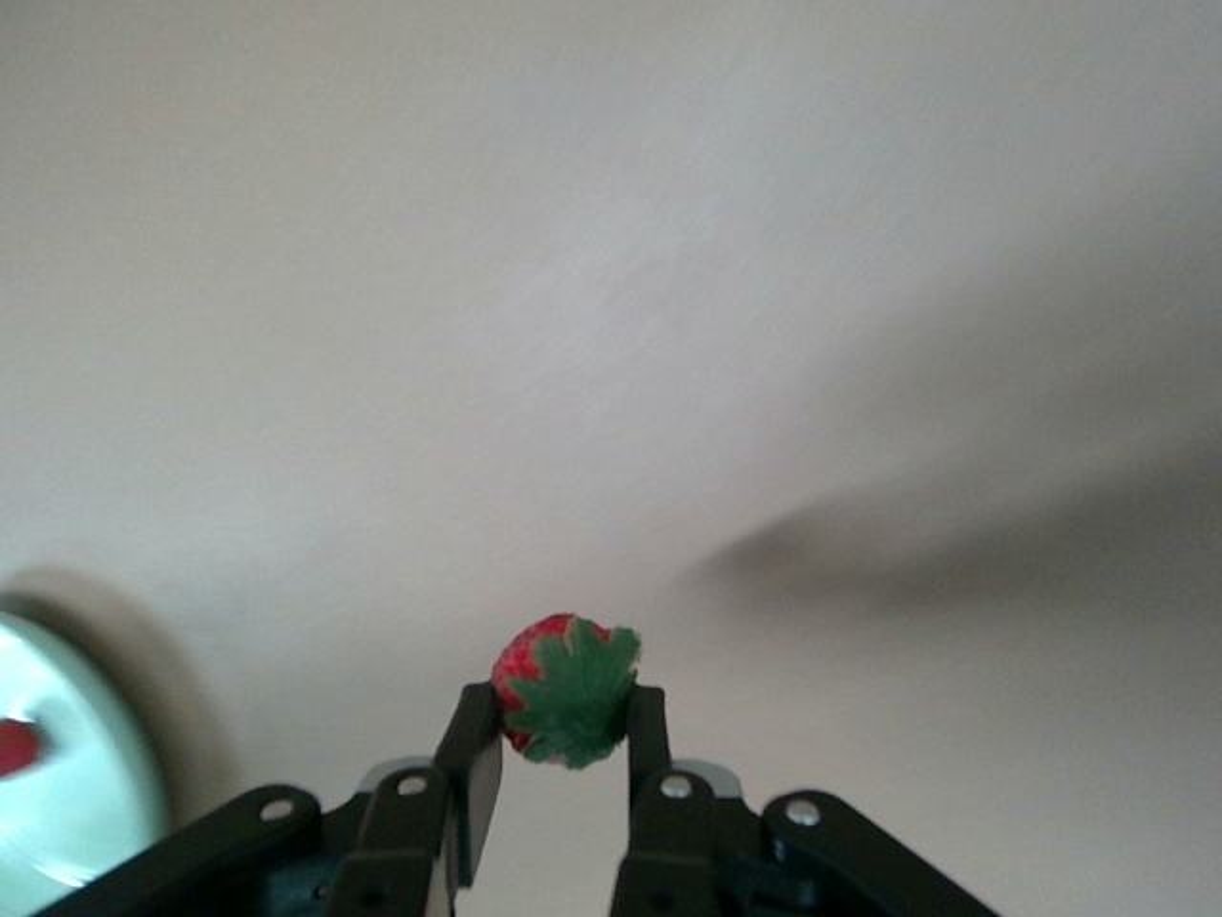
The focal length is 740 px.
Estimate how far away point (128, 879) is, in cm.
9.6
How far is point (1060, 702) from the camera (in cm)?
21.2
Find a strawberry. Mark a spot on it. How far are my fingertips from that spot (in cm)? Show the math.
Where the fingertips would meet: pixel (567, 730), depth ≈ 16.4 cm
Strawberry: pixel (564, 690), depth ≈ 14.9 cm
Ahead = object depth - fingertip depth = 14.9 - 16.4 = -1.5 cm
Right of the fingertips ≈ 0.0 cm
Down from the fingertips ≈ -1.4 cm
Straight-line distance = sqrt(ahead^2 + right^2 + down^2) = sqrt((-1.5)^2 + 0.0^2 + (-1.4)^2) = 2.1 cm
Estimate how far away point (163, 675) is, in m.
0.355
